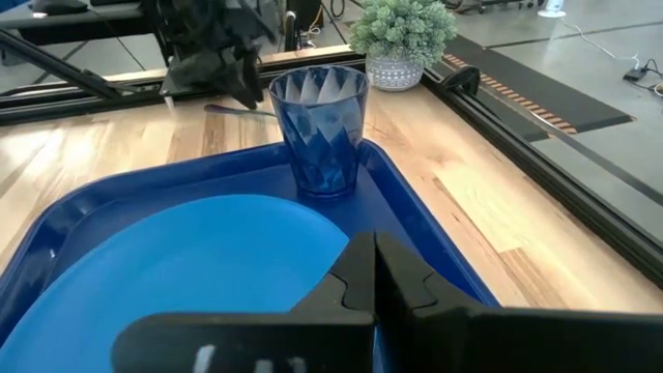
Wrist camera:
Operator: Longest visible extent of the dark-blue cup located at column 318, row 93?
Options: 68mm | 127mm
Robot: 127mm
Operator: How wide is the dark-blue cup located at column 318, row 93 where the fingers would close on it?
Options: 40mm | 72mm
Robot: 72mm
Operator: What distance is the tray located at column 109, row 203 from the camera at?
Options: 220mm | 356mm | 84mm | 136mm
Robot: 356mm
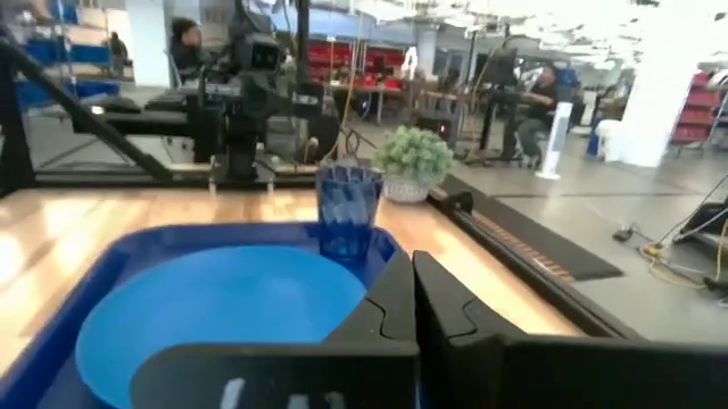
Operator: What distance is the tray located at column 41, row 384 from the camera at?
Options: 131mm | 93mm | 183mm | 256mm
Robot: 256mm
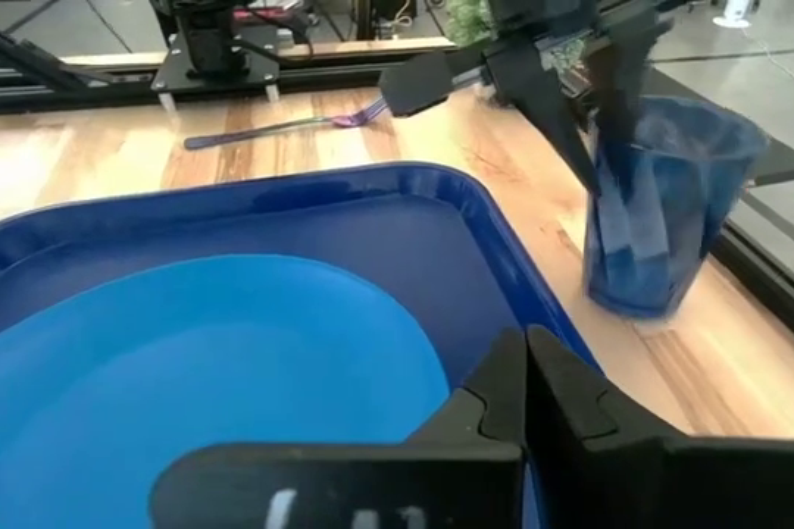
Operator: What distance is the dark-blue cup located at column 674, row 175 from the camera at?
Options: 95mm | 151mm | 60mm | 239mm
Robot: 239mm
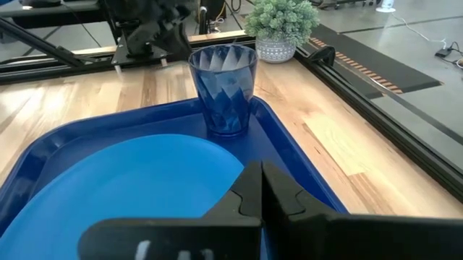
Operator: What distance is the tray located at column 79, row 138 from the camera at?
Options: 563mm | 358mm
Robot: 358mm
